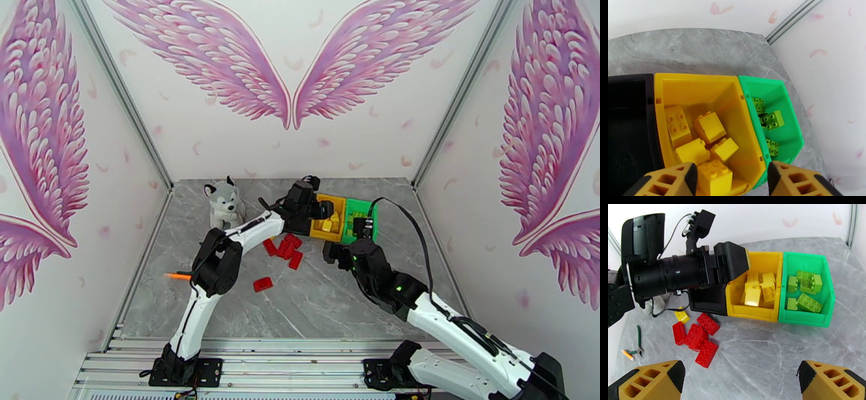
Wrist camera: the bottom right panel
From where this photo was taken, how far away is the red legos at [700, 334] in mm? -> 317mm
Lateral shift needed to align the end effector with the red legos at [700, 334] in mm? -> Left by 100mm
